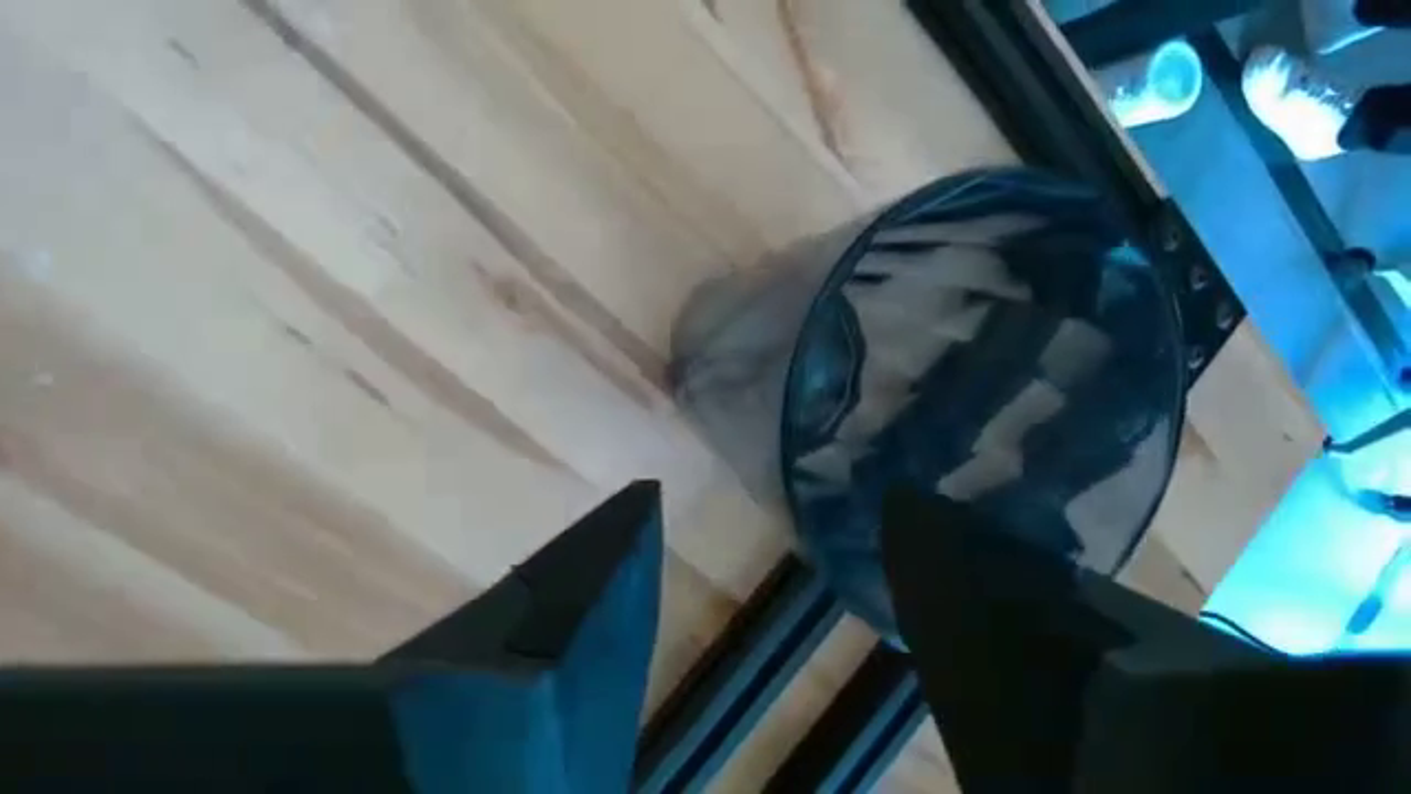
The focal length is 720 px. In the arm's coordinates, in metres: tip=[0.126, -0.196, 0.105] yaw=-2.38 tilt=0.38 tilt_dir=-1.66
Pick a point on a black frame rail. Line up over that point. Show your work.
Black frame rail: pixel (816, 618)
Going straight down, the gripper lands at: (628, 414)
Gap right in the picture ≈ 0.061 m
Gap up in the picture ≈ -0.071 m
Picture right, in the arm's axes = (cos(yaw), sin(yaw)) = (cos(-2.38), sin(-2.38)) = (-0.724, -0.690)
Picture up, in the arm's axes = (-sin(yaw), cos(yaw)) = (0.690, -0.724)
Move = gap right × picture right + gap up × picture up = 0.061 × (-0.724, -0.690) + (-0.071) × (0.690, -0.724) = (-0.093, 0.009) m
Target = tip + move = (0.126, -0.196) + (-0.093, 0.009) = (0.033, -0.187) m
Length of the move = √((-0.093)² + 0.009²) = 0.093 m
Lined up to begin with (within 0.02 m)? 0.093 ≥ 0.02, so no
